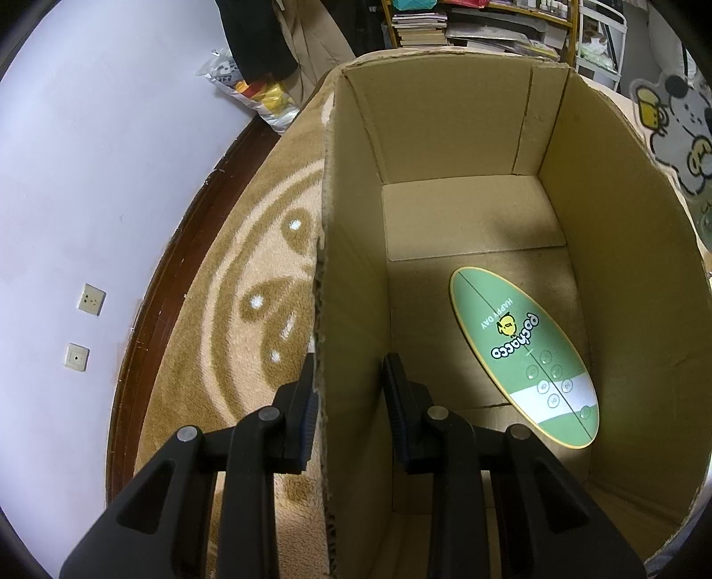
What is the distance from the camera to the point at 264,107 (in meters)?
0.830

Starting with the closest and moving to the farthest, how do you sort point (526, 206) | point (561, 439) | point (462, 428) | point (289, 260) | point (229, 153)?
1. point (462, 428)
2. point (561, 439)
3. point (526, 206)
4. point (289, 260)
5. point (229, 153)

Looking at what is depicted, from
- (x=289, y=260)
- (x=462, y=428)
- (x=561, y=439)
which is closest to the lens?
(x=462, y=428)

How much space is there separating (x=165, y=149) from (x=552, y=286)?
1.056 meters

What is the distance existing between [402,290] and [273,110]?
3.361 feet

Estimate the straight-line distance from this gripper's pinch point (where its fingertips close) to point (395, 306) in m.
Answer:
0.053

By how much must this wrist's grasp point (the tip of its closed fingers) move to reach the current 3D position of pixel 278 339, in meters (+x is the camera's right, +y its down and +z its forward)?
(-0.056, 0.002, 0.073)

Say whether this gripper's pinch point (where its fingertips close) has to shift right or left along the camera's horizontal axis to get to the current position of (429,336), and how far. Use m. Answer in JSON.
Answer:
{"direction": "right", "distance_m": 0.046}

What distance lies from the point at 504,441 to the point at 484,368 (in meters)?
0.085

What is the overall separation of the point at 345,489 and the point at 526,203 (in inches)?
8.14

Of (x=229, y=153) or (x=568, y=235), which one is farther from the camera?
(x=229, y=153)

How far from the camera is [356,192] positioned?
11.6cm

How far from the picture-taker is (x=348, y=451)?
0.235ft

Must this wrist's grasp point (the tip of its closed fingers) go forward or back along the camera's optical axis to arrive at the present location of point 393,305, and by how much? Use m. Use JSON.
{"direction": "forward", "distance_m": 0.039}

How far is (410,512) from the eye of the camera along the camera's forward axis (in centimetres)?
12.1

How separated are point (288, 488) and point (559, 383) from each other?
0.187 m

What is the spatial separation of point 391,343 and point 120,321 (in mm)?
995

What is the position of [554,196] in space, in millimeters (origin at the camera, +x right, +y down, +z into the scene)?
(150, -70, 154)

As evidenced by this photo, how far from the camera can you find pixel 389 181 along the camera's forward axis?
0.197 metres

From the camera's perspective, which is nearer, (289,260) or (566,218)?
(566,218)

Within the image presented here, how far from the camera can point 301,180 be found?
0.846 ft

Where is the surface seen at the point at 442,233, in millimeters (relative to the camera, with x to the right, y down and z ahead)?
(61, -39, 177)

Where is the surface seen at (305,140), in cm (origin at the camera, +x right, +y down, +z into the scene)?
(-5.5, -17.7, 28.7)

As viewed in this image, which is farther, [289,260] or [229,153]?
[229,153]

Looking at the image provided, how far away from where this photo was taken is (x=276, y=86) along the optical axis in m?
0.755

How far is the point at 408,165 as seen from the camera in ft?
0.598

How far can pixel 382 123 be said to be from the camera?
0.145m
